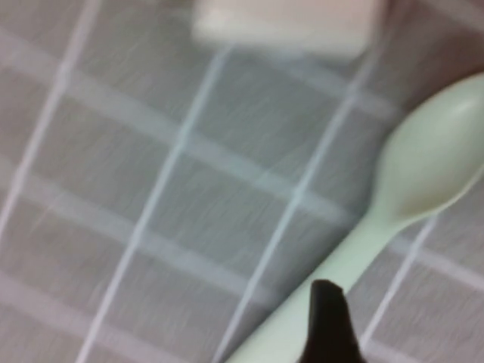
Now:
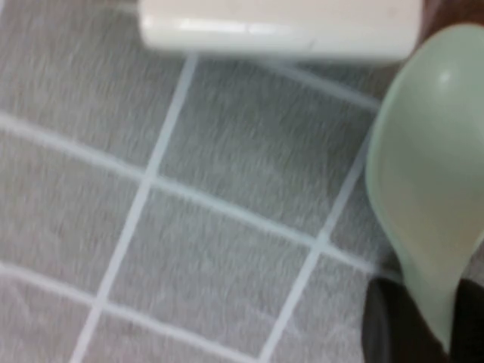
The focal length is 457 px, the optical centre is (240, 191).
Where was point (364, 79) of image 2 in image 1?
[340, 74]
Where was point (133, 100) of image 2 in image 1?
[175, 80]
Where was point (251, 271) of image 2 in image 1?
[252, 211]
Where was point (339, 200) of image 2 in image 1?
[319, 162]
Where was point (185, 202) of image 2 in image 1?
[207, 157]
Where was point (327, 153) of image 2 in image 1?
[311, 127]
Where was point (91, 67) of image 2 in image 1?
[148, 55]
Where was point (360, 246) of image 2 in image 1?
[332, 196]
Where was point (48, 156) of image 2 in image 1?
[111, 118]
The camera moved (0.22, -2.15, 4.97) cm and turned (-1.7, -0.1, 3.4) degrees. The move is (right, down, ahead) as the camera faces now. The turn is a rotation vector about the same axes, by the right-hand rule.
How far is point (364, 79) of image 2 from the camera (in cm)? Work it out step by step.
Same point in image 1: (340, 74)
Lens distortion: small
With the camera's turn undone = (340, 74) rotated by (1.7, 0.1, -3.4) degrees = (334, 54)
Parallax in x = 334 - 364 = -30 px
Pixels from centre = 334 - 240 = 94 px
Depth = (focal length * move right - pixels from centre * move ahead) / parallax = (457 * 0.22 - 94 * 4.97) / (-30) = (100.54 - 467.18) / (-30) = -366.64 / (-30) = 12.2 cm
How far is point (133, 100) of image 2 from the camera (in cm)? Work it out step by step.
Same point in image 1: (175, 80)
Lens distortion: small
With the camera's turn undone = (175, 80) rotated by (1.7, 0.1, -3.4) degrees = (168, 70)
Parallax in x = 168 - 133 = 35 px
Pixels from centre = 168 - 240 = -72 px
Depth = (focal length * move right - pixels from centre * move ahead) / parallax = (457 * 0.22 - (-72) * 4.97) / 35 = (100.54 - (-357.84)) / 35 = 458.38 / 35 = 13.1 cm
